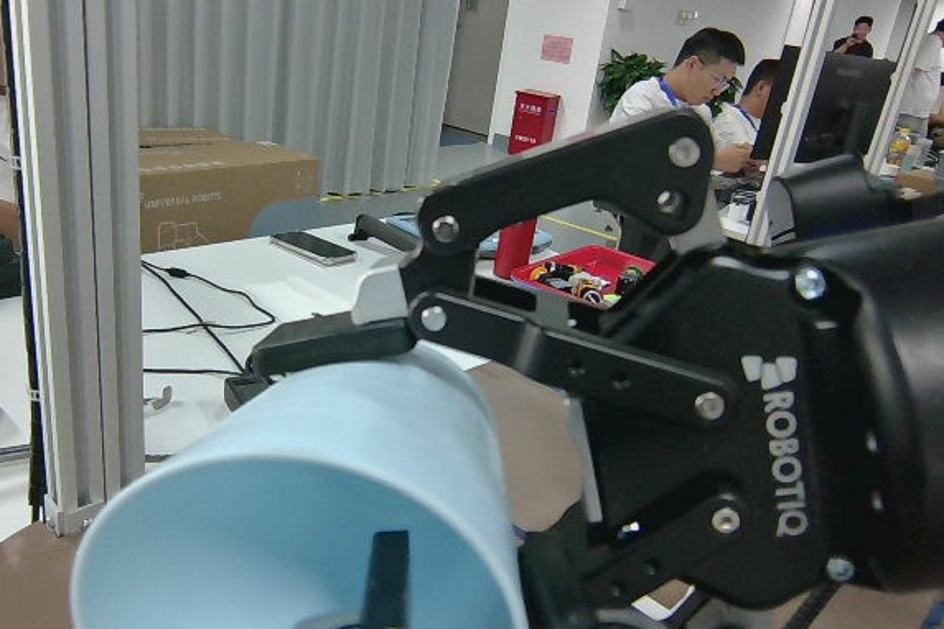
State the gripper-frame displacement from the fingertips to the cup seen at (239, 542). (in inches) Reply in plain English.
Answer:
For the tool tip to get to the cup seen at (239, 542), move it 2.1 in to the left, 0.1 in up and 0.4 in forward.
